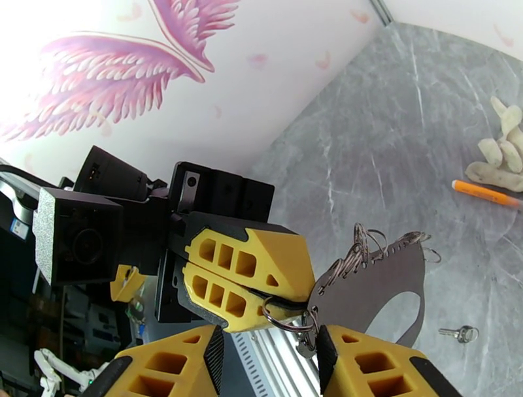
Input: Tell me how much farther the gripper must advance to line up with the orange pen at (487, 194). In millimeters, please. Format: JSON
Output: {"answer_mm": 213}
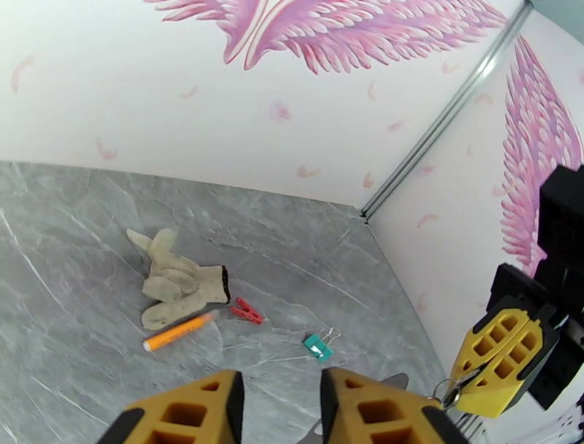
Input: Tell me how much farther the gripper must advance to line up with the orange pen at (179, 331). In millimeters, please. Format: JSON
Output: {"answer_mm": 228}
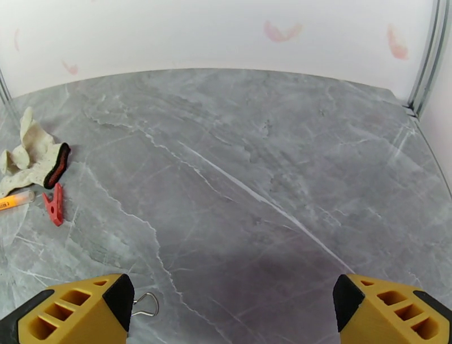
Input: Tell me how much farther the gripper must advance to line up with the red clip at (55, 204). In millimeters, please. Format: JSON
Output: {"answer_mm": 106}
